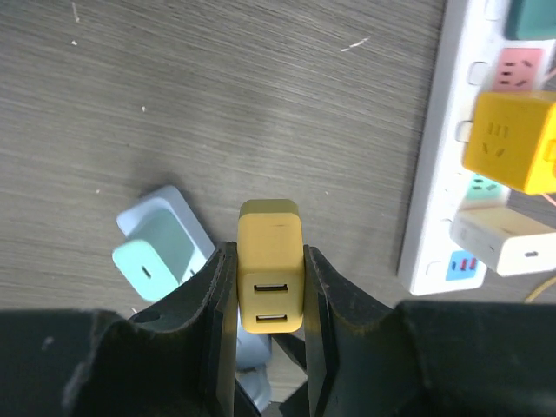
The camera is separated from the spot at 403,90 by 270mm.
The range from the camera to the spot at 271,63 is 244mm.
In this image, the depth of the spot at 223,175 is roughly 271mm.
The depth of the spot at 338,25 is 241mm.
